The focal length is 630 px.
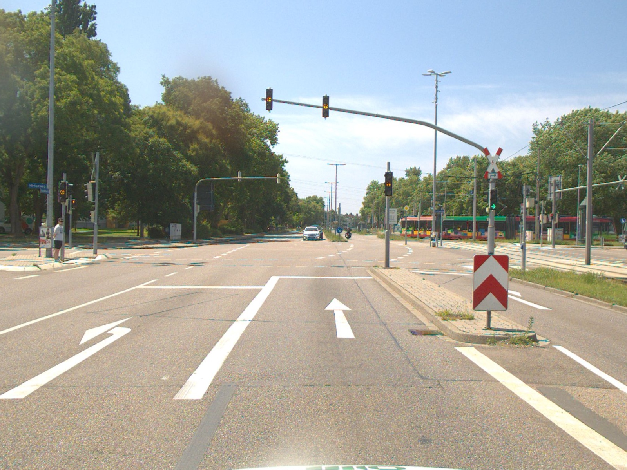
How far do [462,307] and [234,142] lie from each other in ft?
181

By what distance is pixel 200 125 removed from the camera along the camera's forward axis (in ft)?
192

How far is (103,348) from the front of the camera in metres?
7.95

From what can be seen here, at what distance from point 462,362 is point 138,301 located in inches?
303

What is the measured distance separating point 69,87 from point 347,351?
44360mm

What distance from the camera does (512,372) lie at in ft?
22.2

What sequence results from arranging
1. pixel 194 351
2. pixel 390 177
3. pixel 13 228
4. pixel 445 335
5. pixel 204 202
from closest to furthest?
pixel 194 351
pixel 445 335
pixel 390 177
pixel 13 228
pixel 204 202

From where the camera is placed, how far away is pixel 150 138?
180ft

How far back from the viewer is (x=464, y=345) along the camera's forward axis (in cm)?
832

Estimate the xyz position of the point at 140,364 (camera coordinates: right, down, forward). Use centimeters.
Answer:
(-194, 139, 711)

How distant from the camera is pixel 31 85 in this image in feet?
147

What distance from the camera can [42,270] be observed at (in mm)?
21916

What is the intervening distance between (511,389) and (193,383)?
307 cm

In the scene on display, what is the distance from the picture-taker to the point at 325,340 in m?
8.48

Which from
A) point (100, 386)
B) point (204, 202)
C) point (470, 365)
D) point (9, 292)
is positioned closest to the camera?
point (100, 386)

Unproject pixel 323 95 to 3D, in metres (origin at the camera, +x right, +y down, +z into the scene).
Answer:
(0.38, -5.32, 25.26)

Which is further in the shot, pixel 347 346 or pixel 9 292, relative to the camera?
pixel 9 292

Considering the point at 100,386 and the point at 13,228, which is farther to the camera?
the point at 13,228

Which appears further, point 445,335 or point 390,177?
point 390,177

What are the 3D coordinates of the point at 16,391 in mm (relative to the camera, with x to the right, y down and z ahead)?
(-2763, 1385, 5932)

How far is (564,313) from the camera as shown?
11772 millimetres

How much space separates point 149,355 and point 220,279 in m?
10.6

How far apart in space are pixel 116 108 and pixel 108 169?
8617mm
